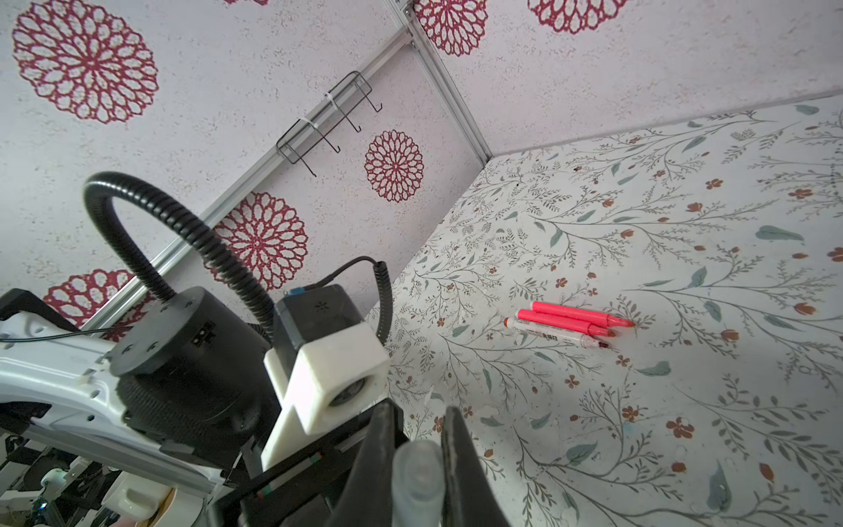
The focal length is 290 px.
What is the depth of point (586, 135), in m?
0.64
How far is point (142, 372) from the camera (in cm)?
14.8
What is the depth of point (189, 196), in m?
0.57
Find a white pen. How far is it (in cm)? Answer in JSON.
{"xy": [534, 328], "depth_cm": 38.6}
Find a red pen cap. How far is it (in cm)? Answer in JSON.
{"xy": [601, 319], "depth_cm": 33.6}
